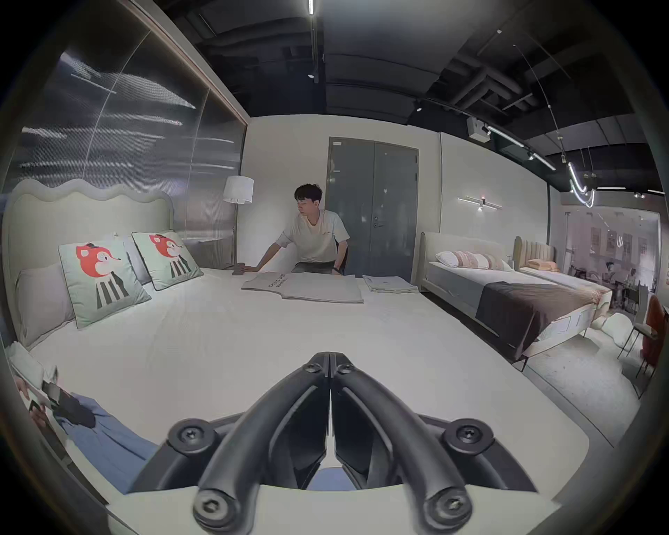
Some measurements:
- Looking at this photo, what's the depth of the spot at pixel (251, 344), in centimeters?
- 50.0 centimeters
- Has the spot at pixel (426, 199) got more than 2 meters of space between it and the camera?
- yes
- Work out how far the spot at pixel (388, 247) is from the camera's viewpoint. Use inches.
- 117.8 inches
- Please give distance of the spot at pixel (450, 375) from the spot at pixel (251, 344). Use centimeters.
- 53.9 centimeters
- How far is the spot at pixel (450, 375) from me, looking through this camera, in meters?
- 0.397 meters
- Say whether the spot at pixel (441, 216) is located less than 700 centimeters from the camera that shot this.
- yes
